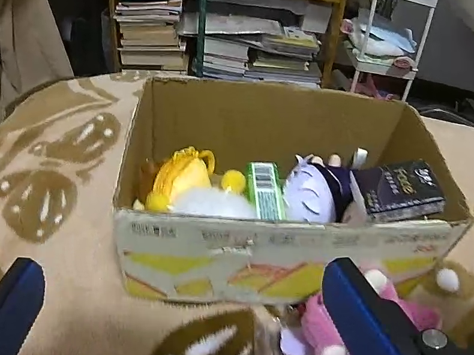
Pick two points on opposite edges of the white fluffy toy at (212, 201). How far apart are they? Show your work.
Real size: about 4.7 cm
Opposite edges: (176, 199), (249, 205)
Size in pixels = sqrt((249 - 176)^2 + (205 - 199)^2) = 73 px
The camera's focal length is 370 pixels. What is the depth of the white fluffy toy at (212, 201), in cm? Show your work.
Distance = focal length * real size / size in pixels = 370 * 4.7 / 73 = 23.8 cm
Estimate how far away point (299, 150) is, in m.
0.34
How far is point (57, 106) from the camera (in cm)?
50.9
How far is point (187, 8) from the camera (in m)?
1.03
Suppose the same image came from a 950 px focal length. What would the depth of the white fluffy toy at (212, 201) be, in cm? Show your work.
Distance = focal length * real size / size in pixels = 950 * 4.7 / 73 = 61.2 cm
